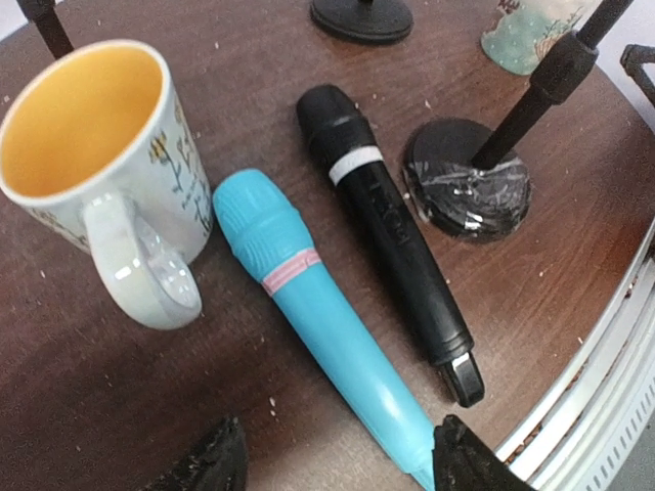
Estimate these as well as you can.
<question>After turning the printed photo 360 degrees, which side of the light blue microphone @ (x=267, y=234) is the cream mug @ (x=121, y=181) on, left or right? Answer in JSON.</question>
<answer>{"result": "left"}</answer>
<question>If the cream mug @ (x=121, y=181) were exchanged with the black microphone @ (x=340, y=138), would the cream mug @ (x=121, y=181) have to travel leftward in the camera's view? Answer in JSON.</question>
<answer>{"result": "no"}</answer>
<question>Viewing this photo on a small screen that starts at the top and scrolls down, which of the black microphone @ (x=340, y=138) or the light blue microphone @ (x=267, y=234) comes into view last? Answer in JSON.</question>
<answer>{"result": "the light blue microphone"}</answer>
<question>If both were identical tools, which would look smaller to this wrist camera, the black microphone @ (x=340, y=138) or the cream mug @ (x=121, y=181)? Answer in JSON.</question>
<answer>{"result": "the black microphone"}</answer>
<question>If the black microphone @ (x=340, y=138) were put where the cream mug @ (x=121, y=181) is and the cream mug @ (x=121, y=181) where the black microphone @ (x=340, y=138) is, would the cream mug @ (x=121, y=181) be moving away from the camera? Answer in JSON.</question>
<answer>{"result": "yes"}</answer>
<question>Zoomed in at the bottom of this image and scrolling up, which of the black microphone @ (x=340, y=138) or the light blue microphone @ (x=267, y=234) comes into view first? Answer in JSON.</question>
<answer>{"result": "the light blue microphone"}</answer>
